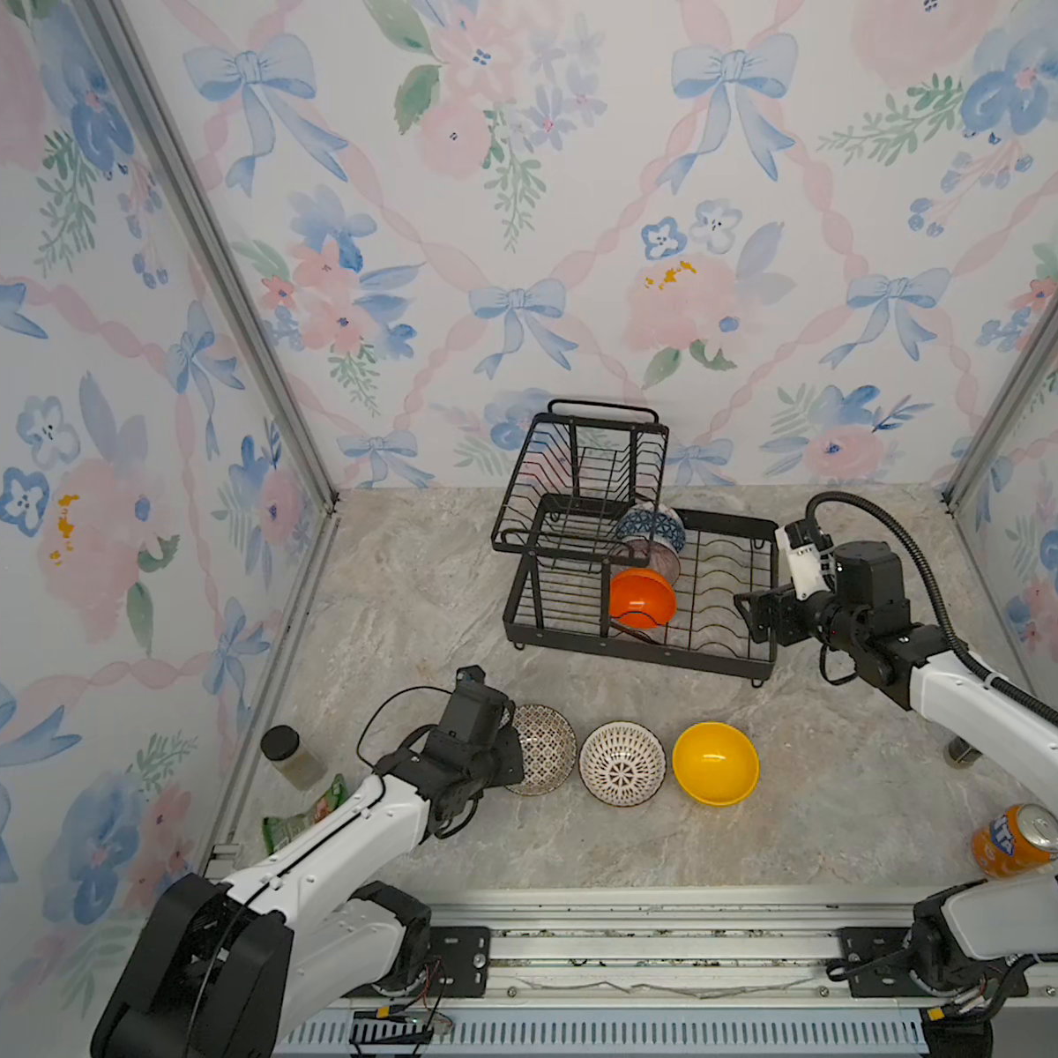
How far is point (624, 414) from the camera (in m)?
0.98
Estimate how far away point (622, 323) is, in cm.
101.0
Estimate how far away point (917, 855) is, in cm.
83.5
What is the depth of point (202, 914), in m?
0.43
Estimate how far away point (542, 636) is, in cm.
96.9
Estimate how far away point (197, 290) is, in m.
0.89
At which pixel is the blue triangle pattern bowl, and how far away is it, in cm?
(653, 521), 112.5 cm
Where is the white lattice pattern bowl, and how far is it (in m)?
(622, 763), 0.894 m
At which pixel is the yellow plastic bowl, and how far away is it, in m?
(715, 763), 0.869 m
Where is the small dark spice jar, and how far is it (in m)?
(281, 743), 0.818 m
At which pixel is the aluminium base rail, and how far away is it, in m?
(582, 972), 0.745 m
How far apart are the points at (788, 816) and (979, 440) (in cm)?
74.9
